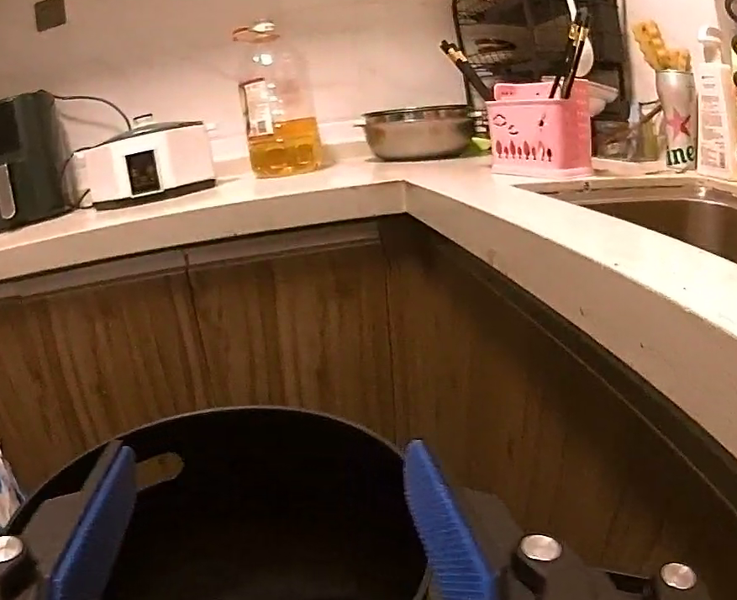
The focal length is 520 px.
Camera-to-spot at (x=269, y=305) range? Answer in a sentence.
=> I'd estimate 769 millimetres.
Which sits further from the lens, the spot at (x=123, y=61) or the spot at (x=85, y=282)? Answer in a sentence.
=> The spot at (x=123, y=61) is further.
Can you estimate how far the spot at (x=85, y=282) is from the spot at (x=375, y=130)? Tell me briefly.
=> approx 681 millimetres
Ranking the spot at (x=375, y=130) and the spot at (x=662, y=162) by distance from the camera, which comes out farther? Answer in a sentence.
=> The spot at (x=375, y=130) is the more distant one.
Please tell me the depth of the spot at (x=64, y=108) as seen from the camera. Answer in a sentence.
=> That's 1064 millimetres.
